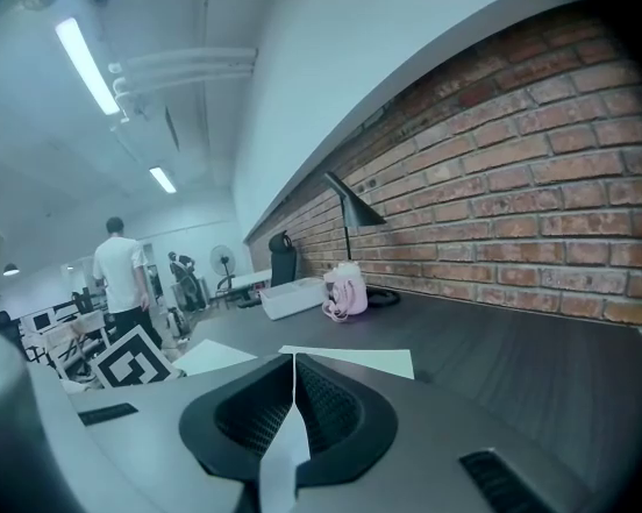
**Depth estimate for the spot at pixel column 458, row 276, please. Give it in centimeters.**
48

**Give me the range from the camera to the spot at pixel column 401, row 306. Give it in centimeters.**
54

**the depth at the spot at pixel column 214, row 384, in centimeters?**
6

